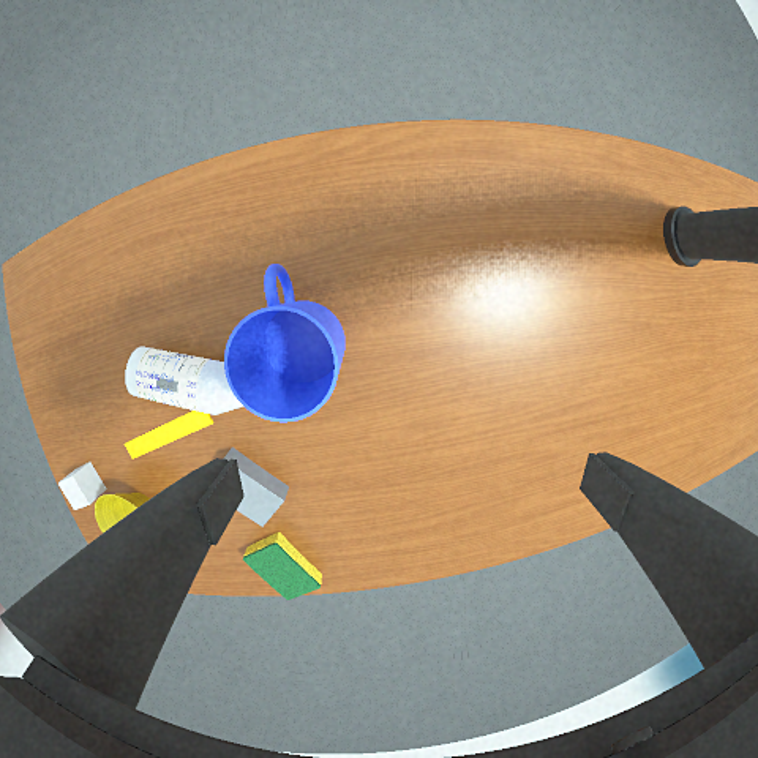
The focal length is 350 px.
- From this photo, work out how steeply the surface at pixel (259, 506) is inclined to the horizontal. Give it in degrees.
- 0 degrees
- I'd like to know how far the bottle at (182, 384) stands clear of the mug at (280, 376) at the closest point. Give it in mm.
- 9 mm
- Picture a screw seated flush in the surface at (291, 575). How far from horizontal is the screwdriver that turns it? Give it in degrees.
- 89 degrees
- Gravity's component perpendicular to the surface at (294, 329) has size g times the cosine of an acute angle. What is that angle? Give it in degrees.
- 0 degrees
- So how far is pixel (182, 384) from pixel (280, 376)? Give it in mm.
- 106 mm
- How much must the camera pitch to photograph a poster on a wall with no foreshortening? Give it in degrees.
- 75 degrees
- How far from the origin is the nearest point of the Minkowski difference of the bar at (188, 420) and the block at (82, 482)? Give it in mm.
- 93 mm
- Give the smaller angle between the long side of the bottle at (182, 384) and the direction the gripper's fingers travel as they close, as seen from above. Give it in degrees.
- 12 degrees
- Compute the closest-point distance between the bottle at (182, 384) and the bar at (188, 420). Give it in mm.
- 15 mm
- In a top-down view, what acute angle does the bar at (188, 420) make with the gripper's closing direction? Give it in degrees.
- 22 degrees
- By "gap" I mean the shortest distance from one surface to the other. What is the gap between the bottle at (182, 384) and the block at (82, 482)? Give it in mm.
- 189 mm
